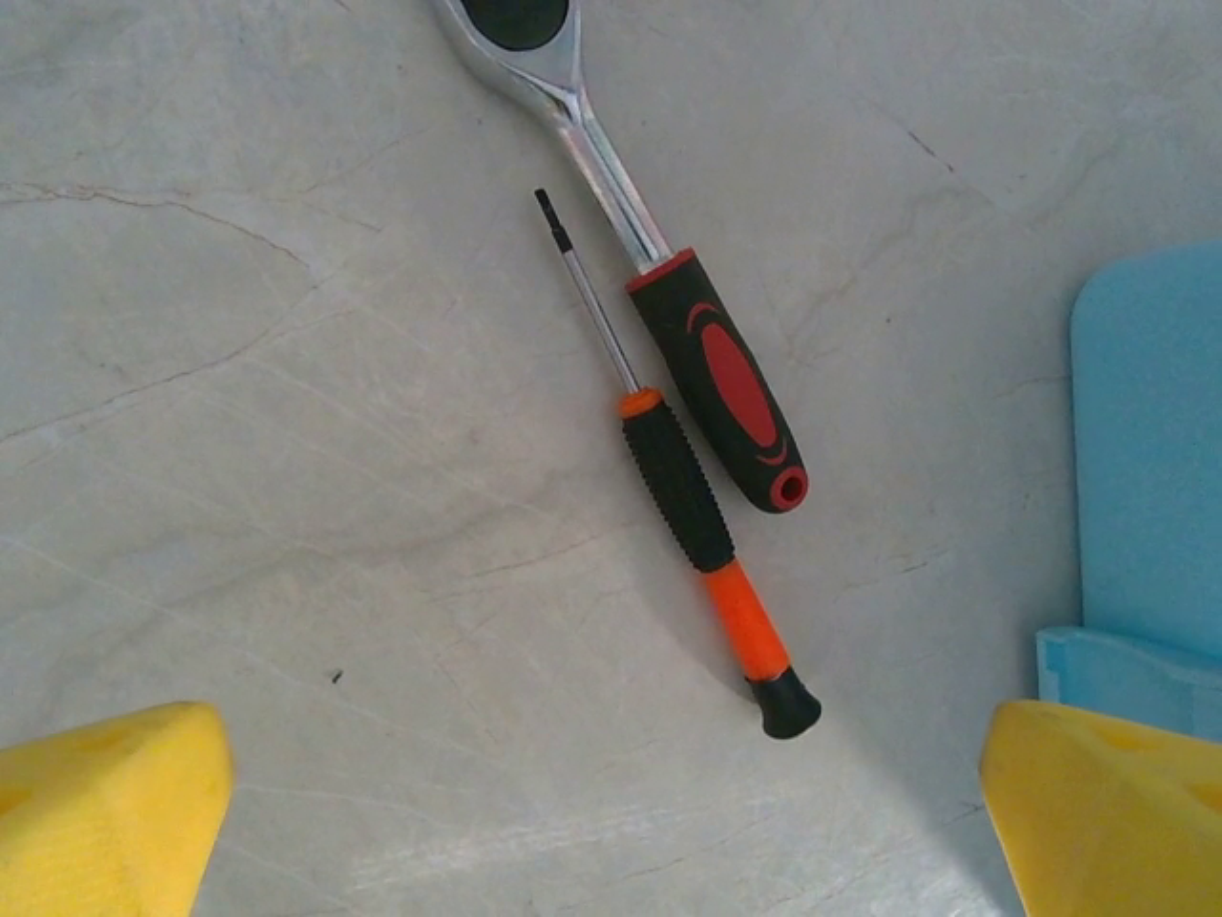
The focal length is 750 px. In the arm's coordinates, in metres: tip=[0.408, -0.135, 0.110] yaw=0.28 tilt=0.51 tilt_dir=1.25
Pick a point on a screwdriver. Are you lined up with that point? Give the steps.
Screwdriver: at (673, 472)
Where the gripper would land: (491, 598)
Offset right in the picture ≈ 0.040 m
Offset up in the picture ≈ 0.029 m
Picture right, in the arm's axes = (cos(yaw), sin(yaw)) = (cos(0.28), sin(0.28)) = (0.961, 0.276)
Picture up, in the arm's axes = (-sin(yaw), cos(yaw)) = (-0.276, 0.961)
Move = offset right × picture right + offset up × picture up = 0.040 × (0.961, 0.276) + 0.029 × (-0.276, 0.961) = (0.030, 0.039) m
Target = tip + move = (0.408, -0.135) + (0.030, 0.039) = (0.438, -0.096) m
Distance to move = √(0.030² + 0.039²) = 0.049 m
Lined up (within 0.02 m)? 0.049 ≥ 0.02, so no
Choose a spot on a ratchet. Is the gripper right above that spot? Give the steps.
Ratchet: at (520, 46)
Where the gripper would land: (491, 598)
Offset right in the picture ≈ 0.005 m
Offset up in the picture ≈ 0.119 m
Picture right, in the arm's axes = (cos(yaw), sin(yaw)) = (cos(0.28), sin(0.28)) = (0.961, 0.276)
Picture up, in the arm's axes = (-sin(yaw), cos(yaw)) = (-0.276, 0.961)
Move = offset right × picture right + offset up × picture up = 0.005 × (0.961, 0.276) + 0.119 × (-0.276, 0.961) = (-0.028, 0.116) m
Target = tip + move = (0.408, -0.135) + (-0.028, 0.116) = (0.380, -0.019) m
Distance to move = √((-0.028)² + 0.116²) = 0.119 m
Lined up (within 0.02 m)? 0.119 ≥ 0.02, so no
